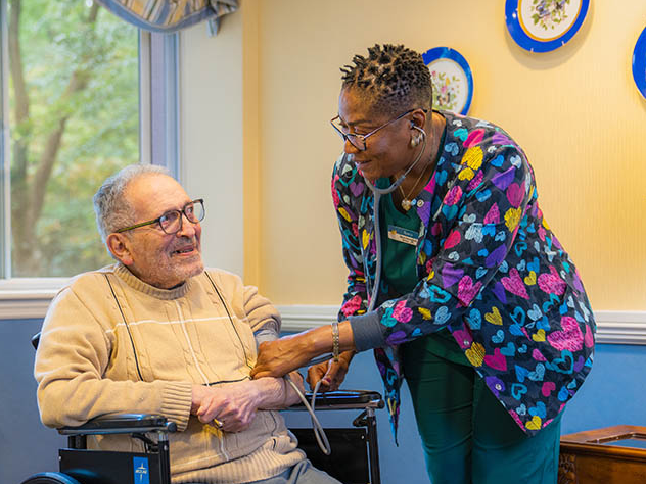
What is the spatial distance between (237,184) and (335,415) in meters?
1.00

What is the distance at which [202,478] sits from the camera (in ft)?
5.59

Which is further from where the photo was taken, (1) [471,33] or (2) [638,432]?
(1) [471,33]

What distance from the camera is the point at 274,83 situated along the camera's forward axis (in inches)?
132

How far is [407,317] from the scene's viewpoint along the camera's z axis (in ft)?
5.09

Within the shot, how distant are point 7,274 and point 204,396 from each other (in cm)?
167

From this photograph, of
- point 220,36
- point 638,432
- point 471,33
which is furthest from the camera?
point 220,36

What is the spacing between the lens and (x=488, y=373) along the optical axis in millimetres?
1623

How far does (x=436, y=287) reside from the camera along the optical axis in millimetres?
1544

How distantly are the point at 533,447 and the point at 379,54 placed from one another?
83cm

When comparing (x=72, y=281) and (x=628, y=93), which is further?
(x=628, y=93)

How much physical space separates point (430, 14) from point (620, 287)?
1.16 m

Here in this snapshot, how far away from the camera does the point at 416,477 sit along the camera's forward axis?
2921 millimetres

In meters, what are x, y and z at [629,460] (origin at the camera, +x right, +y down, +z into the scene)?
(0.75, 0.54, 2.04)

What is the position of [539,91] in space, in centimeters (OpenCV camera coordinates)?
(69, -48, 264)

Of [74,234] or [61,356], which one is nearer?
[61,356]

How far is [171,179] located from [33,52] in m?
1.56

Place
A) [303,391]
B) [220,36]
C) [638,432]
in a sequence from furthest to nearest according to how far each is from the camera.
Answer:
[220,36] → [638,432] → [303,391]

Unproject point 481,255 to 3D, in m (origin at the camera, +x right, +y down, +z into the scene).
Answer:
(0.29, 0.03, 1.53)

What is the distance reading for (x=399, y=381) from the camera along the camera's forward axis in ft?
5.90

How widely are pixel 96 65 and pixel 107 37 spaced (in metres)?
0.13

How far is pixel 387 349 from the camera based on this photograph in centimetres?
177

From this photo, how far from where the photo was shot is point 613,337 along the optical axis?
97.1 inches
